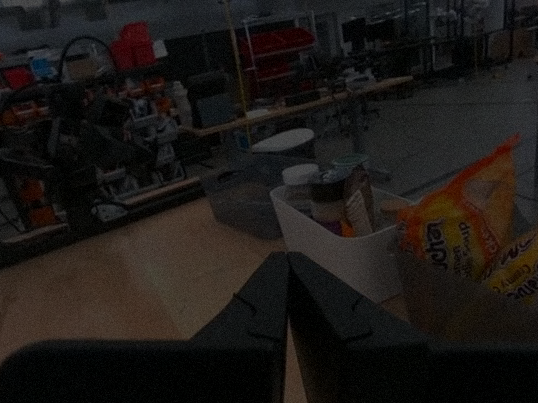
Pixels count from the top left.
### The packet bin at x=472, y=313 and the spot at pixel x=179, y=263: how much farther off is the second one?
Roughly 8.2 in.

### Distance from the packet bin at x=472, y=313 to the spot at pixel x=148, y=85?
Roughly 99.0 in.

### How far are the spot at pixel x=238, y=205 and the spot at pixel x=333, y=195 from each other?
Roughly 8.2 in.

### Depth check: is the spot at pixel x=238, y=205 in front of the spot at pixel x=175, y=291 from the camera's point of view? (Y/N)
N.

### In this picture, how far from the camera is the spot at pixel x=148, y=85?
Roughly 94.9 in.

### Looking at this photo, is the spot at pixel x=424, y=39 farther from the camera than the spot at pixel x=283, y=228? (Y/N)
Y.

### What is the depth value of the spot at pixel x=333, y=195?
Roughly 14.7 in.

